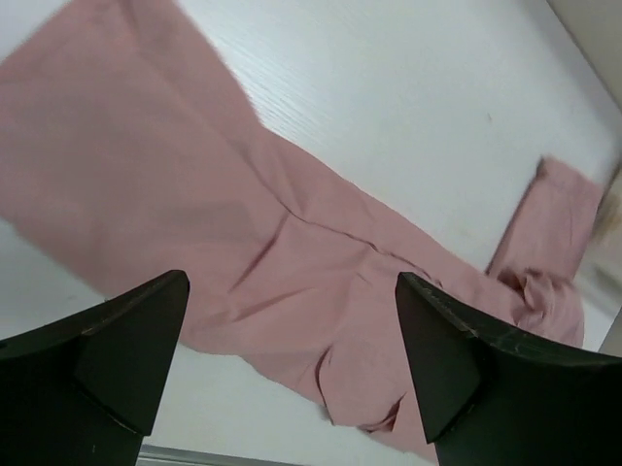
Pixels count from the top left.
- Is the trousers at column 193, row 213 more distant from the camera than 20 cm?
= yes
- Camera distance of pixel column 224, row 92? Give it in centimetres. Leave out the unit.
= 35.2
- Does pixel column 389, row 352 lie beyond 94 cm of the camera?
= no
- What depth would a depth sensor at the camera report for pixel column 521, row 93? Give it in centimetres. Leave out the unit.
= 51.3
